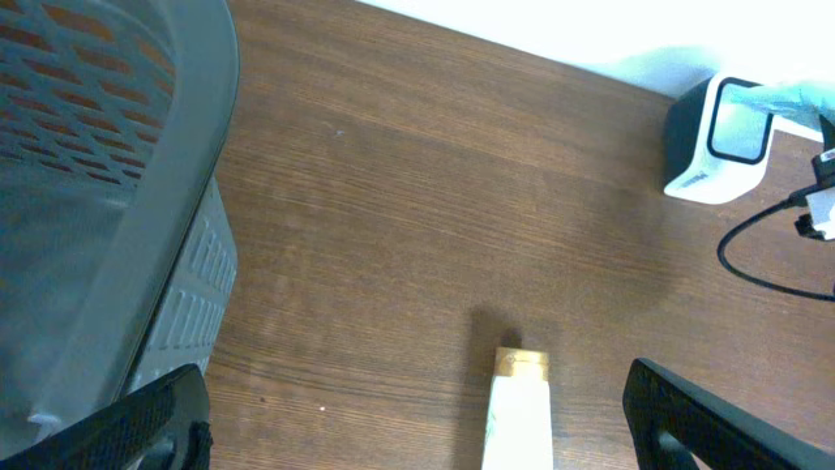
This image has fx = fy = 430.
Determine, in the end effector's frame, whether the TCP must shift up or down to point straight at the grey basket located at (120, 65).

Move up.

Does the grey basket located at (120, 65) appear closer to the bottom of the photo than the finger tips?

No.

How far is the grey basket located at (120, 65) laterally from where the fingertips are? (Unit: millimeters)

147 millimeters left, more or less.

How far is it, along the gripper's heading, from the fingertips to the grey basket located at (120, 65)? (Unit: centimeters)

Around 15.1 centimeters to go.

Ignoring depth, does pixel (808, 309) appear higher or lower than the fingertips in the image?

Pixel (808, 309) is higher in the image.

